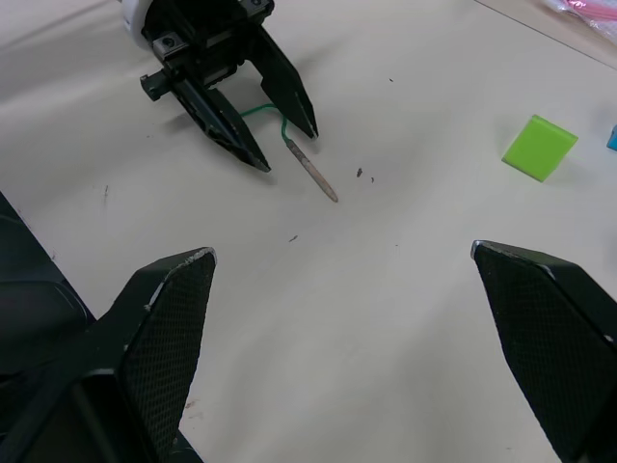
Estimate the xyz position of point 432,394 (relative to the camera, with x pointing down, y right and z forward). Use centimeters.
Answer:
(7.0, 5.2, 15.9)

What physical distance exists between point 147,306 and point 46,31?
0.37 m

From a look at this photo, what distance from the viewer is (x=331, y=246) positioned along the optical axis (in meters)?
0.21

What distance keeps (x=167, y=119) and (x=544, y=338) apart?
25.4 centimetres

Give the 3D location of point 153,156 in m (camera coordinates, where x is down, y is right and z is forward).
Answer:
(-0.047, -0.101, 0.241)

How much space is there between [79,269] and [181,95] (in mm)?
113

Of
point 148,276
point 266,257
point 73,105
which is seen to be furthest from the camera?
point 73,105

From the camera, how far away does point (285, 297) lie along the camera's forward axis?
7.67 inches

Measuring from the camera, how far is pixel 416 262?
0.20 meters

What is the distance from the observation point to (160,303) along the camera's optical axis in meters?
0.07

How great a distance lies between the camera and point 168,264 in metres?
0.08

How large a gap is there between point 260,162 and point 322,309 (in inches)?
3.56

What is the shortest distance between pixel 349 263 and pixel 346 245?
11 mm

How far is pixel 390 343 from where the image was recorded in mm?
181

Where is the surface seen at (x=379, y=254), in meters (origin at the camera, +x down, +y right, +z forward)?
(0.014, 0.039, 0.208)

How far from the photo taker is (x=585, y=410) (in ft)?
0.21

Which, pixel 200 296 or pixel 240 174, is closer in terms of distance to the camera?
pixel 200 296

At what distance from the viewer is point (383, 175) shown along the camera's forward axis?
23.8cm

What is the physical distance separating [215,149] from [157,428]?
20.1cm

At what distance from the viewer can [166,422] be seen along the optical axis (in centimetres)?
6.8

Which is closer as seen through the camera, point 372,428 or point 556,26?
point 372,428

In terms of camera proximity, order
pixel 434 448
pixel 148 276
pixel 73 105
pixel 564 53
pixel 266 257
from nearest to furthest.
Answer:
1. pixel 148 276
2. pixel 434 448
3. pixel 266 257
4. pixel 73 105
5. pixel 564 53
